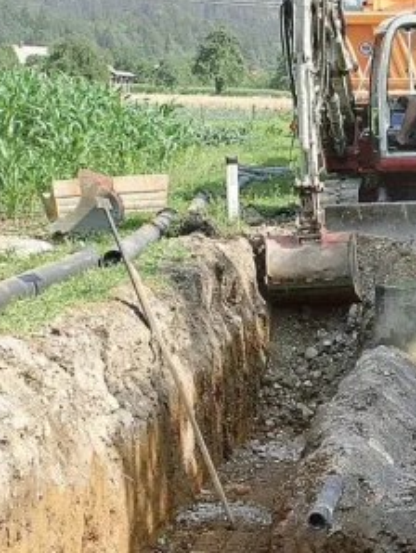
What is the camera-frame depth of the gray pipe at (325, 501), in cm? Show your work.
Edge pixels: (336, 473), (316, 528)
Real size across the line of sight ≈ 33.1 cm
Size in the image = √((336 - 316)² + (528 - 473)²) = 59 px
Focal length ≈ 1380 px
Depth = focal length × real size / size in the image = 1380 × 33.1 / 59 = 774.2 cm
